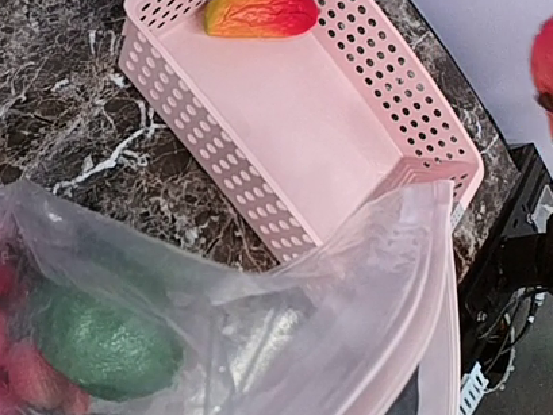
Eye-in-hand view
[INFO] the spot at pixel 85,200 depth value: 317 millimetres.
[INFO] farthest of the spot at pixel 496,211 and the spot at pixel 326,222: The spot at pixel 496,211.
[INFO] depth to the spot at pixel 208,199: 366 millimetres.
